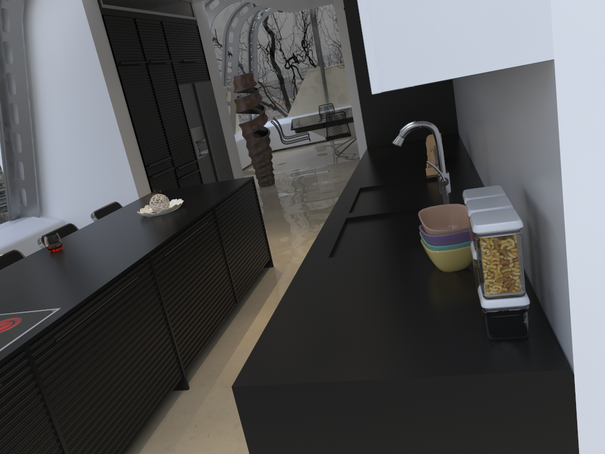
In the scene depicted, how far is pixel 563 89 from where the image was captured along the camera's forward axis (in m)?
0.99

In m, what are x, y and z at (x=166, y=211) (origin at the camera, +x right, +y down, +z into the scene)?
(-0.97, -0.11, 3.71)

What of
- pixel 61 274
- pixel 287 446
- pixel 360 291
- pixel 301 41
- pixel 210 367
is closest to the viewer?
pixel 287 446

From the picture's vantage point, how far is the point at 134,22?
18.7 ft

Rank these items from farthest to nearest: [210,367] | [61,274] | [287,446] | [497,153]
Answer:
[210,367], [61,274], [497,153], [287,446]

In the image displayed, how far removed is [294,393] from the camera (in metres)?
1.33

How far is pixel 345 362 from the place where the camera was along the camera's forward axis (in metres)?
1.37

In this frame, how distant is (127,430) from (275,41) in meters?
11.1

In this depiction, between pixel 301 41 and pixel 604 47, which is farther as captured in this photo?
pixel 301 41

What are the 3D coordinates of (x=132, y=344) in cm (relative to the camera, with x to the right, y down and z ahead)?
(-84, 58, 259)

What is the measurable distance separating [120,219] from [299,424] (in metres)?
2.93

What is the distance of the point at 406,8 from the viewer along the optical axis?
3.29 ft

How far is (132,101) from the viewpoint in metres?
5.49

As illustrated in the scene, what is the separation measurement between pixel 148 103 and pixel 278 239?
2.09 m

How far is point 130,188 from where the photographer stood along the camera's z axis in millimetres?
5395

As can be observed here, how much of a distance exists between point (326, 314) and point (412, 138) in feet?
11.1

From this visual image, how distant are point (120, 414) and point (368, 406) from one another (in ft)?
5.18

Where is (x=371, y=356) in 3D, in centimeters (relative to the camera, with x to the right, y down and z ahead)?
(18, 34, 137)

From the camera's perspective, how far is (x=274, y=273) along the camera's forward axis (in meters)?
4.63

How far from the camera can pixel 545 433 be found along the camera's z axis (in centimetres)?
122

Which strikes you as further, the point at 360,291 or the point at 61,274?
the point at 61,274

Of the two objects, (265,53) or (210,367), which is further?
(265,53)

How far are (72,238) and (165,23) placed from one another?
12.5 ft
